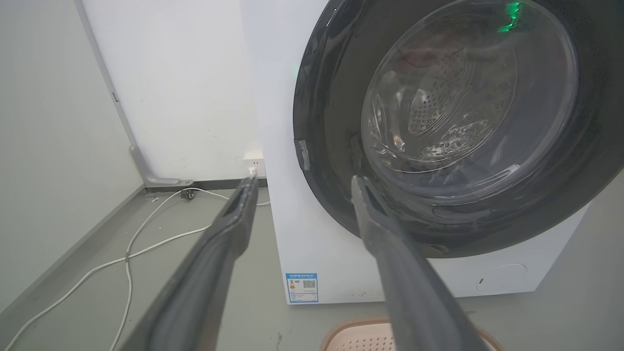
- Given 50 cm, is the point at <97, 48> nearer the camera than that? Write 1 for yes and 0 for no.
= 0
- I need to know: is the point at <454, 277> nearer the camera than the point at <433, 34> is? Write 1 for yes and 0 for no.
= 0
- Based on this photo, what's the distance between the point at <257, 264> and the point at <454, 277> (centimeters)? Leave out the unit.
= 55.1
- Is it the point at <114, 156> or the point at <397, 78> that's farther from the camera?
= point at <114, 156>
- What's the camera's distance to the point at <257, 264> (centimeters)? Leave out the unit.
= 76.0
